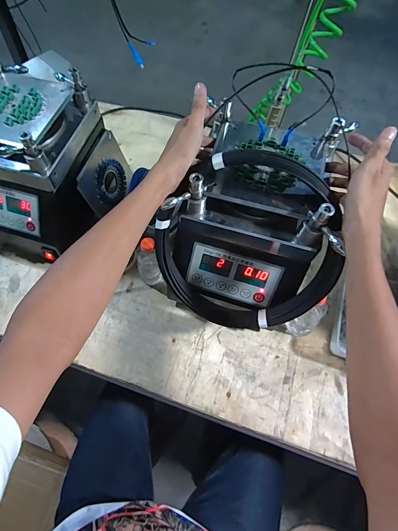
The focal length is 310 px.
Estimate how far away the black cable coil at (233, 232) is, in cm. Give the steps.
Endpoints: (153, 246), (342, 246)
Physical size ≈ 29.1 cm
Size in pixels = 342 - 153 = 189 px
Depth = focal length · physical size / size in pixels = 310 · 29.1 / 189 = 47.7 cm
